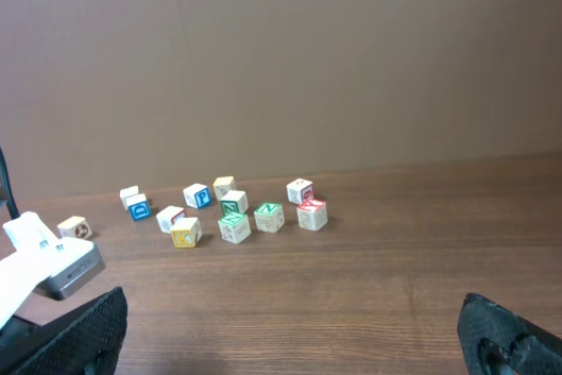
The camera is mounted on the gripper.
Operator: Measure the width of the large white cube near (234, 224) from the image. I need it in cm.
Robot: Just about 4.0 centimeters.
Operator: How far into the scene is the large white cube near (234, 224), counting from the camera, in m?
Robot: About 0.457 meters from the camera.
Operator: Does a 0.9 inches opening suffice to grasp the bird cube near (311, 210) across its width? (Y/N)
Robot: N
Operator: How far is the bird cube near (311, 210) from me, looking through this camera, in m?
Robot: 0.459 meters, roughly.
